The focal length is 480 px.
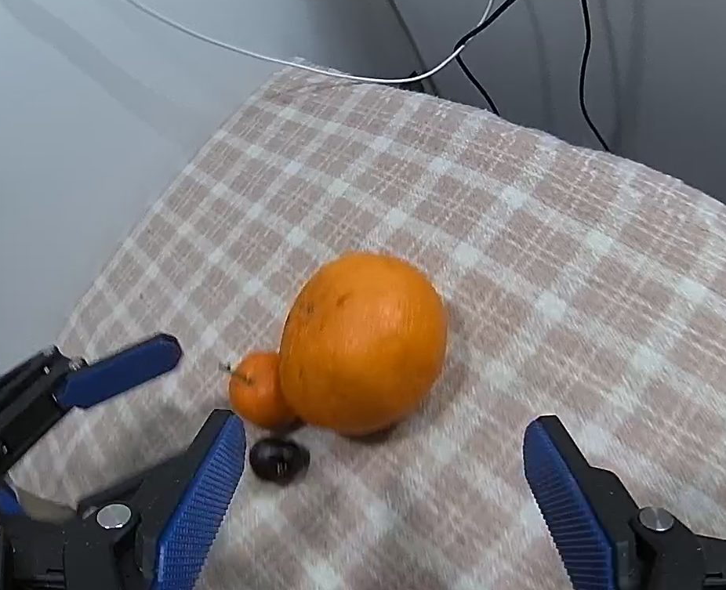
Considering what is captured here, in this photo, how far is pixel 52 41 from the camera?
257 millimetres

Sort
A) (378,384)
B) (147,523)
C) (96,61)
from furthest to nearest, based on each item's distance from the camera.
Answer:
1. (96,61)
2. (378,384)
3. (147,523)

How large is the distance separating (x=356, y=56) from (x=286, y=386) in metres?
0.385

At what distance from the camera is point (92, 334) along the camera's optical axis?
331mm

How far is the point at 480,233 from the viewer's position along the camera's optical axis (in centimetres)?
22.6

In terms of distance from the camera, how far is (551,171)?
223mm

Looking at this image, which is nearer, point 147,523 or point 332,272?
point 147,523

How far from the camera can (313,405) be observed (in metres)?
0.176

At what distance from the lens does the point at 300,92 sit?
34.8 centimetres

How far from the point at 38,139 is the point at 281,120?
189mm

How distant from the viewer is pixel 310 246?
0.895ft

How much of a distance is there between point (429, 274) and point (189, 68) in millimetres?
271

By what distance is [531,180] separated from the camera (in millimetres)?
227

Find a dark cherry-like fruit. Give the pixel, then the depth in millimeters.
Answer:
[277, 459], 204 millimeters

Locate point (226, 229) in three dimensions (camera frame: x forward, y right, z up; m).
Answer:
(0.316, -0.093, 0.044)

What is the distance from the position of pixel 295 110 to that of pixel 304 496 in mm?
268

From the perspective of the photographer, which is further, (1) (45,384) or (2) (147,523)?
(1) (45,384)

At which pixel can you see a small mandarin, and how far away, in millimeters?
[258, 398], 212 millimeters

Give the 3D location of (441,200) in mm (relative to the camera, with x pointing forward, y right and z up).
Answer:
(245, 40, 49)
